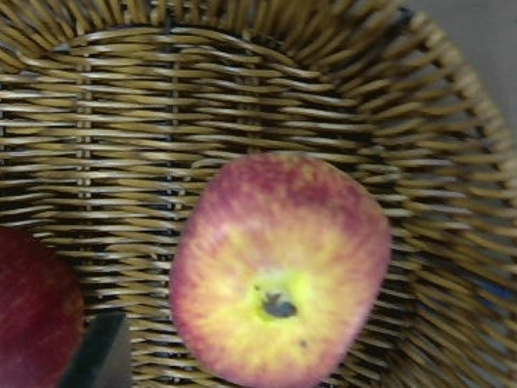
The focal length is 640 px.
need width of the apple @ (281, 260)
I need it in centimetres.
About 5.7 centimetres.
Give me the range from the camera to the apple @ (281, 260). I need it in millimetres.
Close to 173 millimetres.
